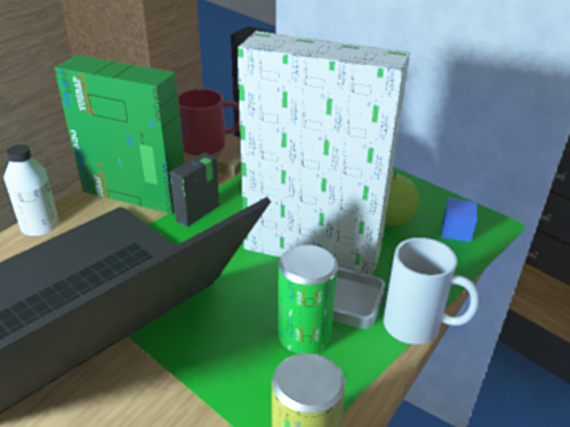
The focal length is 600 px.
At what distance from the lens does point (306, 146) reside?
2.432ft

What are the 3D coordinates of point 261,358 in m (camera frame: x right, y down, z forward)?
(-0.028, 0.174, 0.707)

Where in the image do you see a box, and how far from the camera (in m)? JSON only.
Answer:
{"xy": [320, 142], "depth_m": 0.732}

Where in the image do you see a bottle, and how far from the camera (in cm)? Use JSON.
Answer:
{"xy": [29, 192], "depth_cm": 84.8}

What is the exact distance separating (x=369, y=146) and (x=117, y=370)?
0.396 m

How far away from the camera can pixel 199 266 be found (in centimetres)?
67.6

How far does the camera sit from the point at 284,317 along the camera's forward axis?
0.689 m

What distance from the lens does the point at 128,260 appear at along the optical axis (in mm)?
829

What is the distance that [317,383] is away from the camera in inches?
20.87

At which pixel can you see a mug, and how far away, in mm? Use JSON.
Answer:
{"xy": [205, 121], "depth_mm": 1050}

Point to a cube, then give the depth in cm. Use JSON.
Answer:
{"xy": [458, 220], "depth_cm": 88.0}

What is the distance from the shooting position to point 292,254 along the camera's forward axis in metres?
0.675

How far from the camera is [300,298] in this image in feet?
2.152

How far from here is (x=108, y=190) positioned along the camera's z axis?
96.0 cm

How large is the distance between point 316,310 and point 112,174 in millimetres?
441

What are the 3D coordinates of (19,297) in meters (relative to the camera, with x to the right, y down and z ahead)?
(-0.344, 0.109, 0.767)

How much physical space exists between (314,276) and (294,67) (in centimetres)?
23.9

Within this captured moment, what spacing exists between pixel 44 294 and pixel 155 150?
255mm
